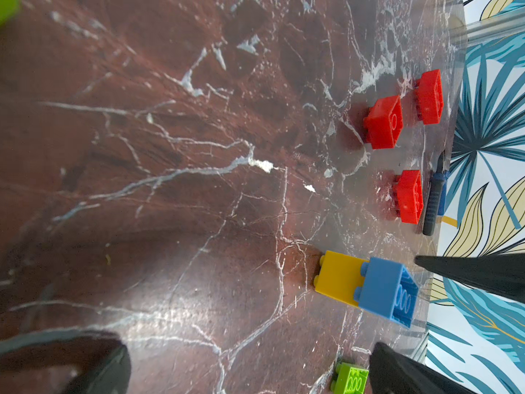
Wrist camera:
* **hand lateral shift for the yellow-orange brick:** right by 2.6 in
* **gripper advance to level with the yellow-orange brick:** 3.1 in
